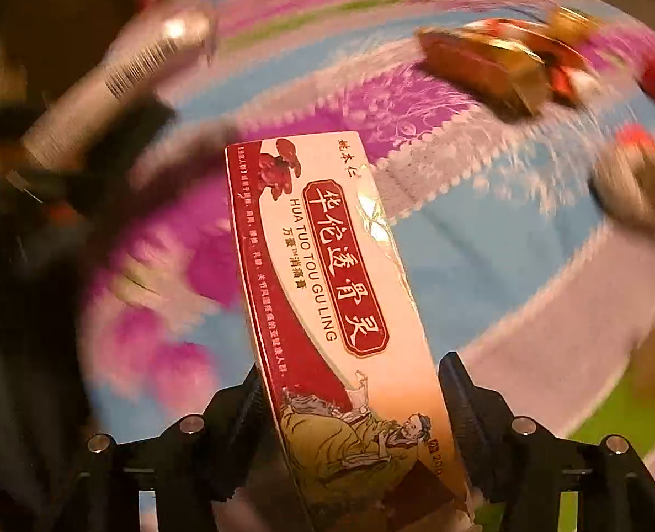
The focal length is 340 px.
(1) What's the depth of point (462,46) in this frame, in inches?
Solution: 8.7 inches
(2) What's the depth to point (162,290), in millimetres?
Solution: 202 millimetres
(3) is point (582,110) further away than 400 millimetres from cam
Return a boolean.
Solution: false
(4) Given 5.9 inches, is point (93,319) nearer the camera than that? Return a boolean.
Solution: false
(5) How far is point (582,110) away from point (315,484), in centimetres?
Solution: 34.8 centimetres
